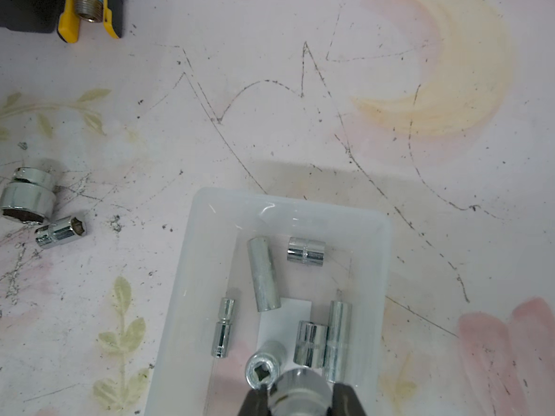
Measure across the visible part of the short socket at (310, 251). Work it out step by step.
True size ~ 2.6 cm
Opposite edges: (287, 248), (324, 254)
Size in pixels = sqrt((324 - 287)**2 + (254 - 248)**2) = 37 px
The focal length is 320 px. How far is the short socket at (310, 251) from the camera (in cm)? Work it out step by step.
Depth = focal length * true size / size in pixels = 320 * 2.6 / 37 = 22.5 cm
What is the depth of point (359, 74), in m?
0.27
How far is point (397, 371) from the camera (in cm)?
22.0
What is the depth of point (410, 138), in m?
0.26
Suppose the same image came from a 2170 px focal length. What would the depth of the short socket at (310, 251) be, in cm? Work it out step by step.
Depth = focal length * true size / size in pixels = 2170 * 2.6 / 37 = 152.5 cm
